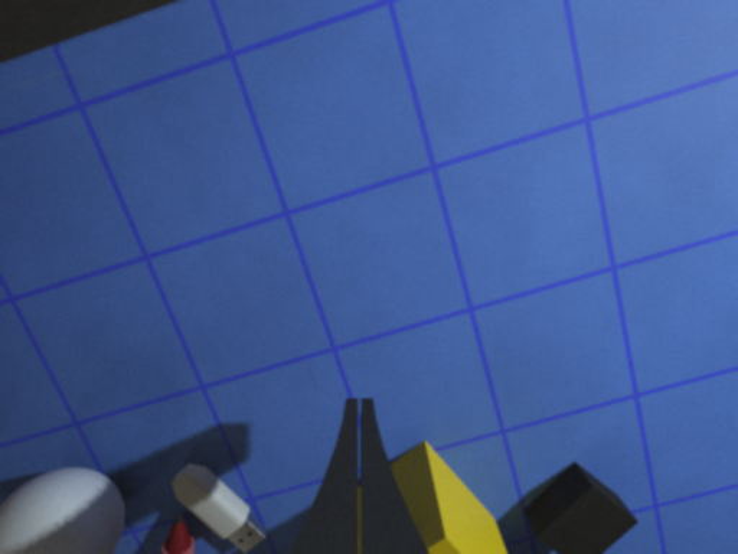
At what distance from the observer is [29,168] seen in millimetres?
154

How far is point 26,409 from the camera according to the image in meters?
0.176

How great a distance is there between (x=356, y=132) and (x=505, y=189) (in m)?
0.056

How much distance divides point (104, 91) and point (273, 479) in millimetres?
159

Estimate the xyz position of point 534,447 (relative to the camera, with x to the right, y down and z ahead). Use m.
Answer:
(0.068, 0.070, 0.182)

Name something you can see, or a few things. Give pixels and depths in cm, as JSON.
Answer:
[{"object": "USB stick", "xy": [218, 507], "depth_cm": 17.5}, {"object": "block", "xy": [578, 514], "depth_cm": 17.2}, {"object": "ball", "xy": [62, 514], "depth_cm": 15.1}]

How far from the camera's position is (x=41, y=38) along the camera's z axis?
0.703 meters

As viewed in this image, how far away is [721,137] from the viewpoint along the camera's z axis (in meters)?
0.153

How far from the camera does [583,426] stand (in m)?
0.179

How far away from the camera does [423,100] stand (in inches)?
5.89

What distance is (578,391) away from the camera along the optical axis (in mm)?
176

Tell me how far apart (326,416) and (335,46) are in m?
0.136

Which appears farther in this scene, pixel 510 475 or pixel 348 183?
pixel 510 475

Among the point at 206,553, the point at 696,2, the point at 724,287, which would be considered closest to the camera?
the point at 696,2

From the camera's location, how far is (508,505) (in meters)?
0.188

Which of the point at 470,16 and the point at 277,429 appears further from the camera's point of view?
the point at 277,429

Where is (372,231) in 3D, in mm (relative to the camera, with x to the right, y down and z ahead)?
(1, -16, 160)

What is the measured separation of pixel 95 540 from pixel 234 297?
0.097 m
